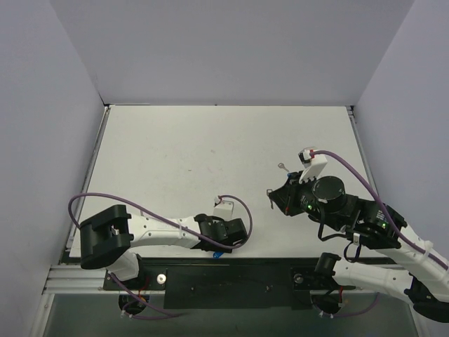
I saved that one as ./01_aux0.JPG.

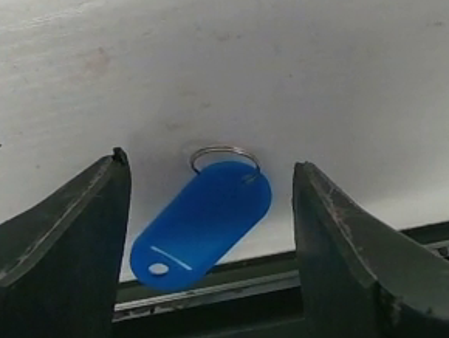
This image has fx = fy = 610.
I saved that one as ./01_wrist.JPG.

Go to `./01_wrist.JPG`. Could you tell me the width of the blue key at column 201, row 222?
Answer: Approx. 2.2 cm.
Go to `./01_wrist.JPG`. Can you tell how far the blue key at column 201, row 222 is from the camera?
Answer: Approx. 16.7 cm.
